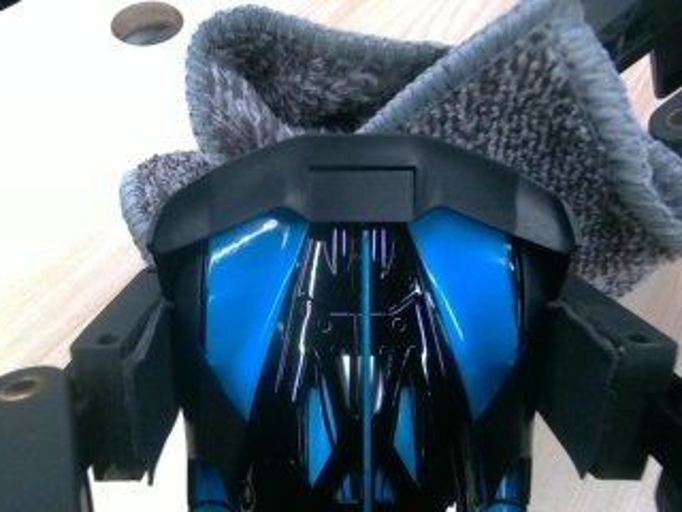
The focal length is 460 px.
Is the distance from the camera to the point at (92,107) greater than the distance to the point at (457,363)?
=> yes
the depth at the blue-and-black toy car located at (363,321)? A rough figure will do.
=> approx. 76 mm
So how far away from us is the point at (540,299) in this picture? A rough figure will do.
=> approx. 80 mm
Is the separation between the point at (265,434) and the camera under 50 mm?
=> no
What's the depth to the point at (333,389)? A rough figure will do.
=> approx. 76 mm
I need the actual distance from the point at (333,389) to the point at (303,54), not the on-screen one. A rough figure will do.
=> approx. 63 mm
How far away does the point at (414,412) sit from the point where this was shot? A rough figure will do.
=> approx. 77 mm
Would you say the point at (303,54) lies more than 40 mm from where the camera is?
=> yes
